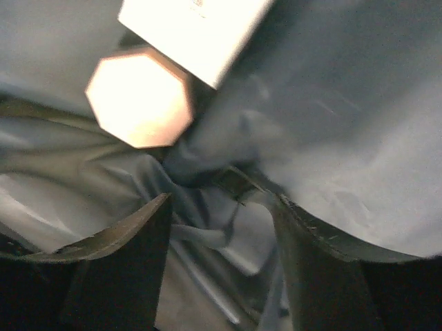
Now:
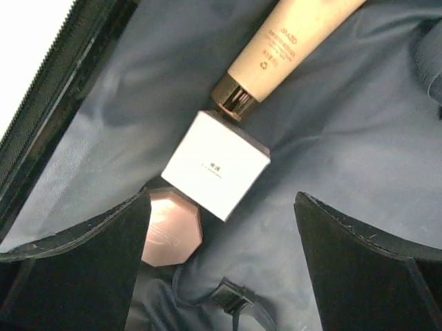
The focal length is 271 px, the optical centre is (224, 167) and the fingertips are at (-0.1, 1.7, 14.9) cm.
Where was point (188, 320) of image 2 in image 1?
[183, 199]
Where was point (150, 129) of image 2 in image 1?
out of view
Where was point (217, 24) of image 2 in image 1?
out of view
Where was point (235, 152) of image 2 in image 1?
out of view
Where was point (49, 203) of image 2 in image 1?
out of view
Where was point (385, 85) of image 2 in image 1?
out of view
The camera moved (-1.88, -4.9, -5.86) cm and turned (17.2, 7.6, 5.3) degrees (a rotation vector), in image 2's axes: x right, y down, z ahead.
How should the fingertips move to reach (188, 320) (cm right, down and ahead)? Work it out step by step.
In image 1: (183, 199)
Lens distortion: small
Without the rotation = (183, 199) rotated by (-17.2, -7.6, -5.3) degrees = (147, 296)
Shift in x = 147 − 188 = -41 px
Pixels from centre = 147 − 224 = -77 px
Depth = (focal length × move right − pixels from centre × move ahead) ÷ shift = (271 × (-1.88) − (-77) × (-5.86)) ÷ (-41) = (-509.48 − 451.22) ÷ (-41) = -960.7 ÷ (-41) = 23.4 cm
Right of the camera ≈ -3.1 cm
Down from the camera ≈ 13.4 cm
Offset = (right, down, depth) − fingertips = (-3.1, 13.4, 23.4) − (-0.1, 1.7, 14.9) = (-3.0, 11.7, 8.5) cm
Between the fingers? no
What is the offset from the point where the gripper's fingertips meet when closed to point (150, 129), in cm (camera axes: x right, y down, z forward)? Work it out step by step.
In image 1: out of view, so can't triangulate
Depth ≈ 18.1 cm
Right of the camera = (x − centre x) × depth ÷ focal length = (150 − 224) × 18.1 ÷ 271 = -4.9 cm
Down from the camera = (y − centre y) × depth ÷ focal length = (129 − 167) × 18.1 ÷ 271 = -2.5 cm
Offset = (right, down, depth) − fingertips = (-4.9, -2.5, 18.1) − (-0.1, 1.7, 14.9) = (-4.8, -4.2, 3.2) cm
Between the fingers? no
